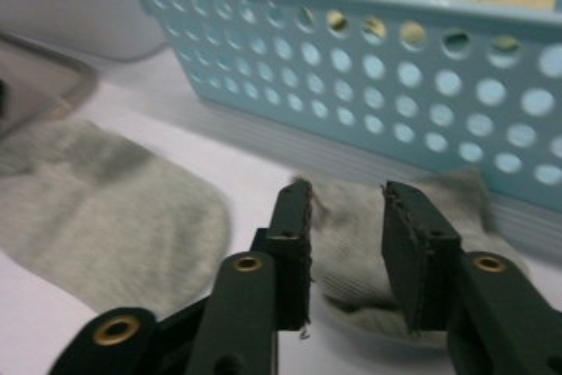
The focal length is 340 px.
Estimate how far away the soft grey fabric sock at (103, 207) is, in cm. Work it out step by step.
Real span ≈ 7.9 cm
Edge pixels: (61, 286), (137, 146)
Apparent span = √((137 − 61)² + (286 − 146)²) = 159 px
Distance = focal length × real span ÷ apparent span = 340 × 7.9 ÷ 159 = 16.9 cm
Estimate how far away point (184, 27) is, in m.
0.179
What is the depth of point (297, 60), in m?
0.156
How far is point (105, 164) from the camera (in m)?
0.185
